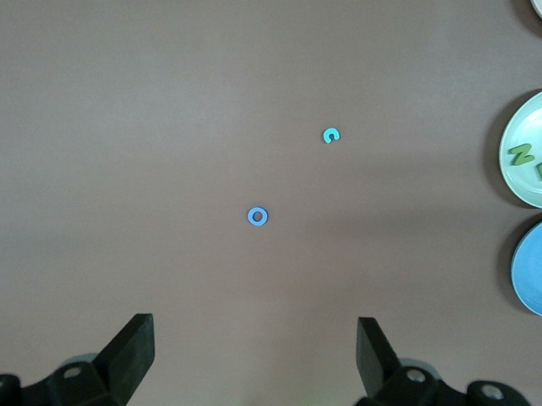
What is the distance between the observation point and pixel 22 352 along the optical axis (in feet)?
2.199

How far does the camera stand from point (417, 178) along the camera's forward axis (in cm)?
57.8

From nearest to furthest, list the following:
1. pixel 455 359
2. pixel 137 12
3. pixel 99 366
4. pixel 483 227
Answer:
pixel 99 366 < pixel 137 12 < pixel 483 227 < pixel 455 359

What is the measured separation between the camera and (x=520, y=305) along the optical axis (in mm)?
614

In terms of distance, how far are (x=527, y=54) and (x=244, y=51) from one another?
1.467 feet

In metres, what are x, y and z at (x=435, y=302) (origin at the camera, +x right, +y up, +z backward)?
(0.299, -0.182, -0.620)

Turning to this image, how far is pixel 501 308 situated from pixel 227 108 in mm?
603

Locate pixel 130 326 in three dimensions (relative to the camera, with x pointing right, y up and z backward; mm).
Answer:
(-58, -51, -144)

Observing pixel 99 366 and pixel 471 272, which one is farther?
pixel 471 272

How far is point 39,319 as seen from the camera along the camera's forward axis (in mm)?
656

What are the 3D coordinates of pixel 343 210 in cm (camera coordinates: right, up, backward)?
(12.4, -1.2, -59.3)

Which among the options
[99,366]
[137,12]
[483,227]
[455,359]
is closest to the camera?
[99,366]

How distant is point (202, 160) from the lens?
0.586 meters

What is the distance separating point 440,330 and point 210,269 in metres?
0.439

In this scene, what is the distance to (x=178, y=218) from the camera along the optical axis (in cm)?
60.7

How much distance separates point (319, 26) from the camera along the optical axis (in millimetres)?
538

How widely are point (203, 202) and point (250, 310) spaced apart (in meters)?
0.216

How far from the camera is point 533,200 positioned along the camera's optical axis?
21.88 inches

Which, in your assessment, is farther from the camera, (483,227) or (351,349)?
(351,349)

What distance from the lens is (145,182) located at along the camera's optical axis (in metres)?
0.598

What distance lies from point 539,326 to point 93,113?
0.875 metres

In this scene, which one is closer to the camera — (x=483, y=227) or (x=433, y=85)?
(x=433, y=85)

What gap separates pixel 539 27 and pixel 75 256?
861 mm
